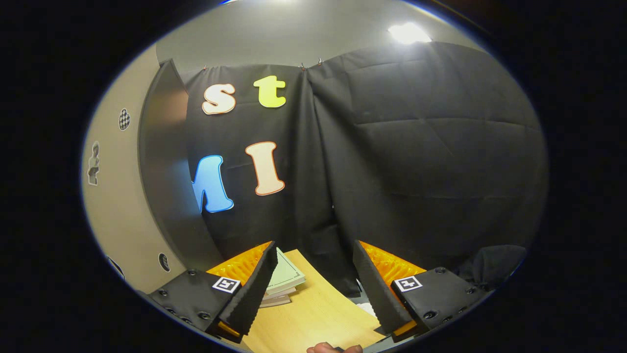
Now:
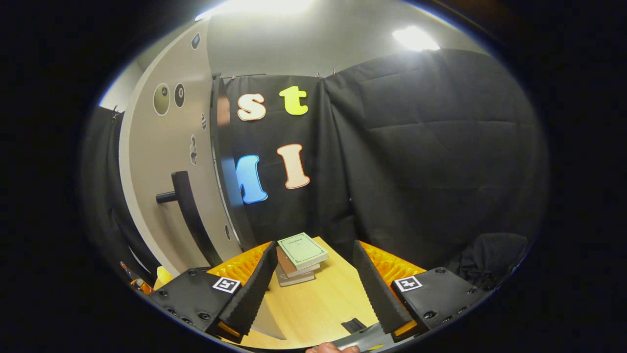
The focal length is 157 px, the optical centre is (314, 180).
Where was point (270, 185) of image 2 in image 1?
[237, 191]
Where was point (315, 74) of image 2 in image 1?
[297, 64]
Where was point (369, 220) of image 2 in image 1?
[354, 232]
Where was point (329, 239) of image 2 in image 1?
[310, 252]
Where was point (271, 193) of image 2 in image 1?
[238, 201]
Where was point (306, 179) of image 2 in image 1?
[281, 184]
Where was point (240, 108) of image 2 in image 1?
[205, 100]
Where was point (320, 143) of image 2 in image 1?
[298, 141]
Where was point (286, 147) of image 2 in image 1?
[256, 146]
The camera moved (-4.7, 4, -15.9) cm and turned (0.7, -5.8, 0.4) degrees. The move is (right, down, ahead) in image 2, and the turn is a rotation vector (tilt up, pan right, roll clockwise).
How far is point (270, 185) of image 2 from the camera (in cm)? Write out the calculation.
In image 1: (237, 191)
Lens distortion: too large to triangulate
Depth by eye ≈ 92.8 cm
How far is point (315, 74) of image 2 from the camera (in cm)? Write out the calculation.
In image 1: (297, 64)
Lens distortion: too large to triangulate
Depth by eye ≈ 105.9 cm
